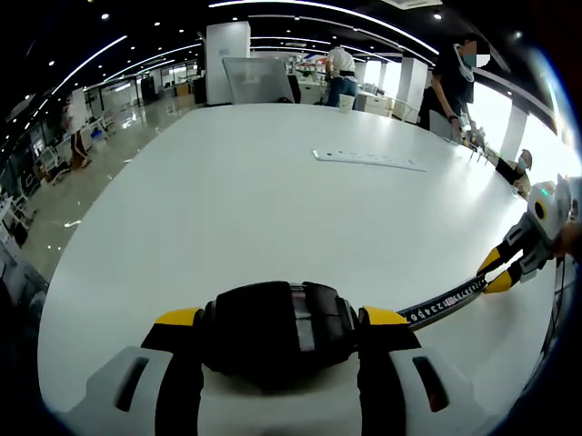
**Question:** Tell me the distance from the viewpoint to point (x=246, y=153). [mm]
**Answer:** 360 millimetres

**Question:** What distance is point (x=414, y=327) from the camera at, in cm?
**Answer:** 13.0 centimetres

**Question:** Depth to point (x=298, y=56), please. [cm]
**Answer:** 429.4 centimetres

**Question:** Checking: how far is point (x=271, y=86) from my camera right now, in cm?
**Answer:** 95.2 centimetres

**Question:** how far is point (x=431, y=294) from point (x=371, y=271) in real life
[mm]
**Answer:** 84 millimetres

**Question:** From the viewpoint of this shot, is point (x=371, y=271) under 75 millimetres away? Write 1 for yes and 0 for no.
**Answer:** 0

